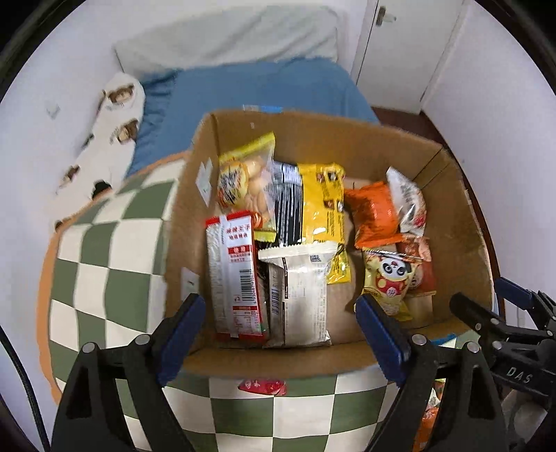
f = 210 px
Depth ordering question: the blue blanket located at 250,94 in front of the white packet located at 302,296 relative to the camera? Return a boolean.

false

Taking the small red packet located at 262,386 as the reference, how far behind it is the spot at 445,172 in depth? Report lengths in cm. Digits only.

3.5

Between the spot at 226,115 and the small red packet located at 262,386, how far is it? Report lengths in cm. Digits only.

31.0

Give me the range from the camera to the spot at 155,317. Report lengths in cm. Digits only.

21.3

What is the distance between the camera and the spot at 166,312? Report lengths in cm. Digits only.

13.2

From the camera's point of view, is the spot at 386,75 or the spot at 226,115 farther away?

spot at 386,75

